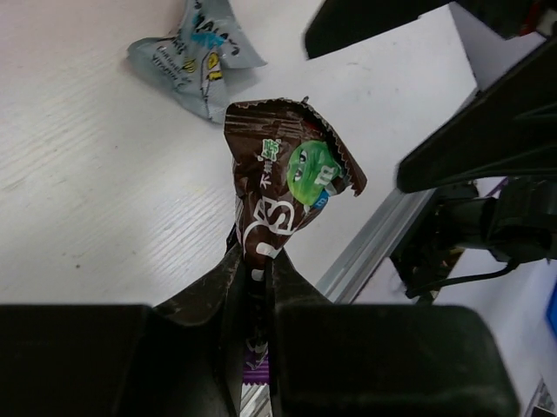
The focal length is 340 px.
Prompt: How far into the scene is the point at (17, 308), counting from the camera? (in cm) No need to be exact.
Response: 3

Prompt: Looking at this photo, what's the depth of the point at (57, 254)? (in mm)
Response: 207

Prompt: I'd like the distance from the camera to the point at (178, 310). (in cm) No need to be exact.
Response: 8

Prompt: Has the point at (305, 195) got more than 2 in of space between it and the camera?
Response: yep

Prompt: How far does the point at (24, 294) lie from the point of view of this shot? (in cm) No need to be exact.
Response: 20

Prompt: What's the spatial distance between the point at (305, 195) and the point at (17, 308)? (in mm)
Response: 88

